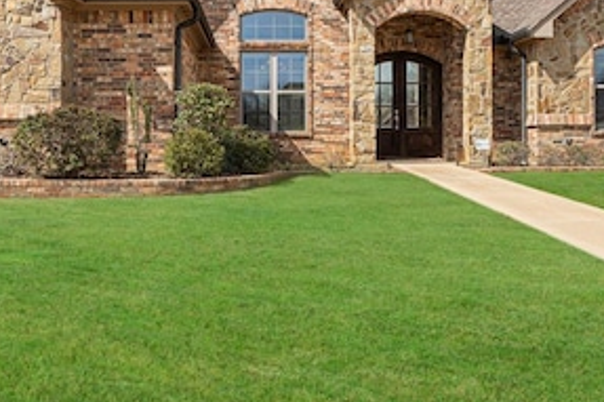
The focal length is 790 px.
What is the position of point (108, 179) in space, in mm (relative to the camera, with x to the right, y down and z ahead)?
(-3328, -370, 13399)

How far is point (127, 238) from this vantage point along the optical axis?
8.68m

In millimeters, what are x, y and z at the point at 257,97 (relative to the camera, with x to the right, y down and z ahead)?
(-1153, -2686, 20217)

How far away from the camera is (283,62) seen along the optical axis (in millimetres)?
20316

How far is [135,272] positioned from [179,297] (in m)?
1.03

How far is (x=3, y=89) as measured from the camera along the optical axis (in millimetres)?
15204

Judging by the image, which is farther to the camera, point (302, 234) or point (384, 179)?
point (384, 179)

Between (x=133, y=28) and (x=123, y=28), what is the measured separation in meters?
0.23

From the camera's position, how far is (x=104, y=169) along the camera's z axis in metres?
14.1

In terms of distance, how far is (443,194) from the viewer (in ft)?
45.5

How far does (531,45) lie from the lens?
20.0 m

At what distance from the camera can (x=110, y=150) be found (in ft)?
46.0

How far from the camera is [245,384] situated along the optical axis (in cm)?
430

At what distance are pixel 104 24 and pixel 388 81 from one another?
9.91 m

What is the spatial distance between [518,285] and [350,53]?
13.3 meters

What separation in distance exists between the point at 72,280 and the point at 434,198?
7.80 metres

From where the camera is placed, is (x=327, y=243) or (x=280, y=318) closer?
(x=280, y=318)

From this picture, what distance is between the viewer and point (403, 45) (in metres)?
21.9

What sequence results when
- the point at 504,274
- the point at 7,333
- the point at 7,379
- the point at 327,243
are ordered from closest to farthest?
the point at 7,379
the point at 7,333
the point at 504,274
the point at 327,243

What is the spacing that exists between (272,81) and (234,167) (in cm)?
492

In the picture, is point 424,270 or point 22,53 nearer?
point 424,270

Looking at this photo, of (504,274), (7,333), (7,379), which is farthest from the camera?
(504,274)

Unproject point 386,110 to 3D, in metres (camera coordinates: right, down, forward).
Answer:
(2.53, -2.75, 23.70)
